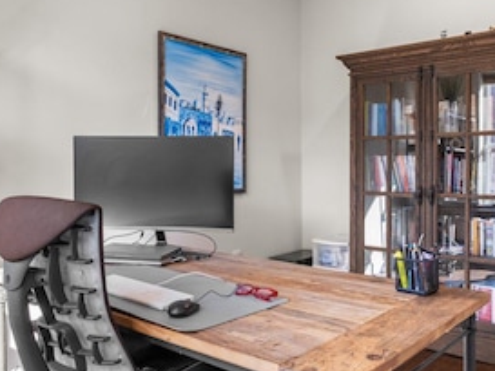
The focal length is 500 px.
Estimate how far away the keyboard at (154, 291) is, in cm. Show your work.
Edge pixels: (105, 277), (192, 301)
Real span ≈ 27.2 cm
Apparent span = √((192 − 105)² + (301 − 277)²) = 90 px
Distance = focal length × real span ÷ apparent span = 500 × 27.2 ÷ 90 = 151.1 cm
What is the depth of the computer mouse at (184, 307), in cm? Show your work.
Edge pixels: (165, 312), (200, 305)
Real span ≈ 9.3 cm
Apparent span = √((200 − 165)² + (312 − 305)²) = 36 px
Distance = focal length × real span ÷ apparent span = 500 × 9.3 ÷ 36 = 129.2 cm
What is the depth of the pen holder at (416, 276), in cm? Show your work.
Edge pixels: (421, 252), (421, 296)
Real span ≈ 13.5 cm
Apparent span = 296 − 252 = 44 px
Distance = focal length × real span ÷ apparent span = 500 × 13.5 ÷ 44 = 153.4 cm
